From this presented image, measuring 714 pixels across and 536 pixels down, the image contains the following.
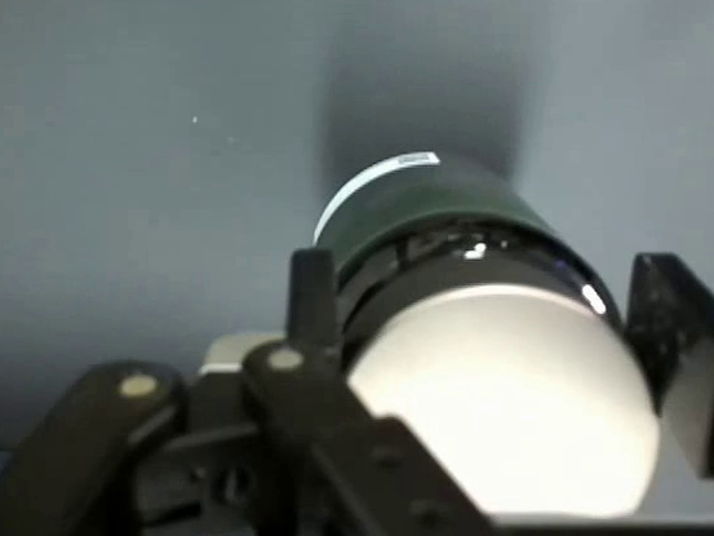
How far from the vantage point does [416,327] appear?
0.500ft

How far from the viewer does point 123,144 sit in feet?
1.029

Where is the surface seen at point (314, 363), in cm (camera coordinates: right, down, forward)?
(-0.6, 1.2, 12.4)

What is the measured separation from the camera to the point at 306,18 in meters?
0.299

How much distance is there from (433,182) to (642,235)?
0.117 metres

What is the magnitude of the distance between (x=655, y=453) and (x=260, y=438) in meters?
0.074

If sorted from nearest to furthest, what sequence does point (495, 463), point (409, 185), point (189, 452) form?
point (189, 452) < point (495, 463) < point (409, 185)

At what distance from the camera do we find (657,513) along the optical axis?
0.333 meters

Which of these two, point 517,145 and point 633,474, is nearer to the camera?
point 633,474

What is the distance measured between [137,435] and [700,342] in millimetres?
82

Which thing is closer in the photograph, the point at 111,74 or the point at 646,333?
the point at 646,333

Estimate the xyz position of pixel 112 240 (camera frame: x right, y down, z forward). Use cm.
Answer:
(-8.4, -0.9, 32.3)

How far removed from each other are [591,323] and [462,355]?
21 millimetres

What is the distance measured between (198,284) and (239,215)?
0.029 metres

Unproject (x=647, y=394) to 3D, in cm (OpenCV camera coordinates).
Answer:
(4.6, 2.0, 15.6)

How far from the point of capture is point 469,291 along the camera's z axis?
0.152 meters

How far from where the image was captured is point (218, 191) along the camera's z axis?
1.036ft

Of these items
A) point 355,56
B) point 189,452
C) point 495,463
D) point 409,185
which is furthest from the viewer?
point 355,56

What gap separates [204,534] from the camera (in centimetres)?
12.0

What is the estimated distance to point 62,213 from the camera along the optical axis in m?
0.321

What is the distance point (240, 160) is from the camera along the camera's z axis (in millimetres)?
313

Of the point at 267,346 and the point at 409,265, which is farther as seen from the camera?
the point at 409,265

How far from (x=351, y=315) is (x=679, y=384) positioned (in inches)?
2.10
